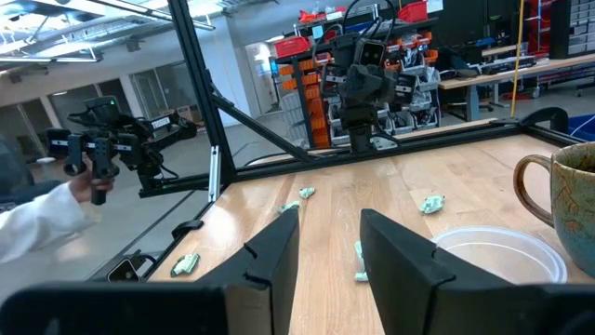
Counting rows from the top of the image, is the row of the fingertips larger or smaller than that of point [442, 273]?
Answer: The row number is smaller for the fingertips.
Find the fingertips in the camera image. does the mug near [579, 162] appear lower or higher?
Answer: In the camera image, the mug near [579, 162] appears higher than the fingertips.
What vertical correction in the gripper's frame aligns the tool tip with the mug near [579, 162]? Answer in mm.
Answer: It's 41 millimeters down in the gripper's frame.
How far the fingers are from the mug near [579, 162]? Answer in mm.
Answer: Around 326 millimeters, I'd say.
